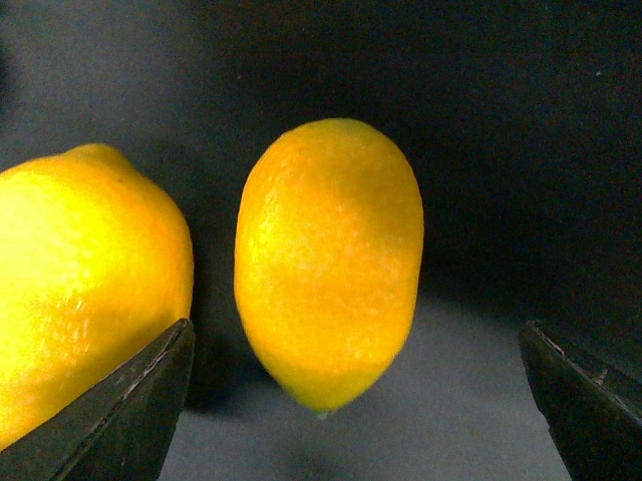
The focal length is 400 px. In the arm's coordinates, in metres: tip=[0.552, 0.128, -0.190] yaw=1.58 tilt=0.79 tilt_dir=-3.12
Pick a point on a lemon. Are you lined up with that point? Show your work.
Lemon: at (329, 261)
Going straight down, the gripper lands at: (351, 334)
Error right in the image ≈ -0.006 m
Error up in the image ≈ 0.017 m
Image right, in the arm's axes = (cos(yaw), sin(yaw)) = (cos(1.58), sin(1.58)) = (-0.009, 1.000)
Image up, in the arm's axes = (-sin(yaw), cos(yaw)) = (-1.000, -0.009)
Move = error right × image right + error up × image up = -0.006 × (-0.009, 1.000) + 0.017 × (-1.000, -0.009) = (-0.017, -0.006) m
Target = tip + move = (0.552, 0.128) + (-0.017, -0.006) = (0.535, 0.122) m
Length of the move = √((-0.017)² + (-0.006)²) = 0.018 m
Lined up (within 0.02 m)? 0.018 < 0.02, so yes
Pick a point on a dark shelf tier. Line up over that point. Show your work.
Dark shelf tier: at (502, 120)
Going straight down, the gripper lands at: (351, 334)
Error right in the image ≈ 0.058 m
Error up in the image ≈ 0.078 m
Image right, in the arm's axes = (cos(yaw), sin(yaw)) = (cos(1.58), sin(1.58)) = (-0.009, 1.000)
Image up, in the arm's axes = (-sin(yaw), cos(yaw)) = (-1.000, -0.009)
Move = error right × image right + error up × image up = 0.058 × (-0.009, 1.000) + 0.078 × (-1.000, -0.009) = (-0.079, 0.057) m
Target = tip + move = (0.552, 0.128) + (-0.079, 0.057) = (0.473, 0.185) m
Length of the move = √((-0.079)² + 0.057²) = 0.097 m
Already lined up (within 0.02 m)? 0.097 ≥ 0.02, so no
